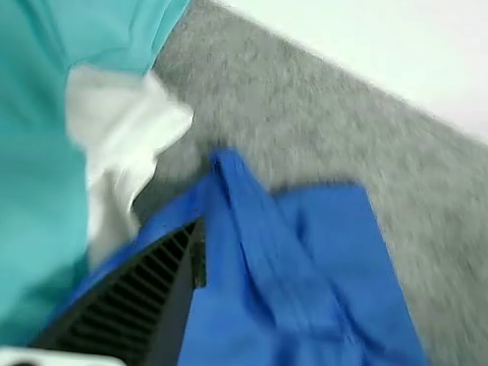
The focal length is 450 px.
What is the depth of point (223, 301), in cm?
22.0
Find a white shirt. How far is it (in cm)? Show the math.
Position in the image: (120, 143)
Edge pixels: (129, 74), (129, 239)
Size in pixels = 239 - 74 = 165 px
Physical size ≈ 8.7 cm
Distance from the camera = focal length * physical size / size in pixels = 450 * 8.7 / 165 = 23.7 cm
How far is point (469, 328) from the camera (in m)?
0.26
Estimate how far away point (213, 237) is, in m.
0.22
